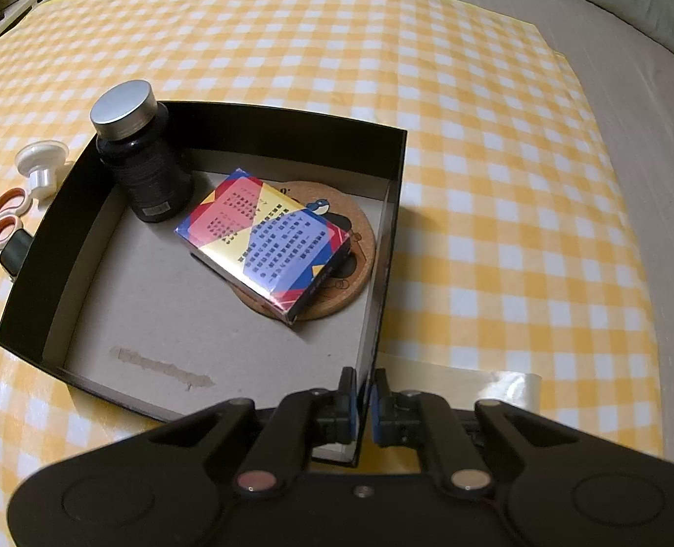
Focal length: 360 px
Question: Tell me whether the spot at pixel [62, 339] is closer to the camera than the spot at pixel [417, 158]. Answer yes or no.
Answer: yes

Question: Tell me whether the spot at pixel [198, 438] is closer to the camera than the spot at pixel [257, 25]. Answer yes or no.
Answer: yes

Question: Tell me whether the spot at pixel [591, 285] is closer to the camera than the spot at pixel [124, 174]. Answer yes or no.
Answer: no

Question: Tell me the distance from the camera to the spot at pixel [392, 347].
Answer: 20.0 centimeters

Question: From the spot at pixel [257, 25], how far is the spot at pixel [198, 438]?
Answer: 42.8 centimeters

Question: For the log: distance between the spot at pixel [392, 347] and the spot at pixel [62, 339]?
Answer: 20.7 centimeters

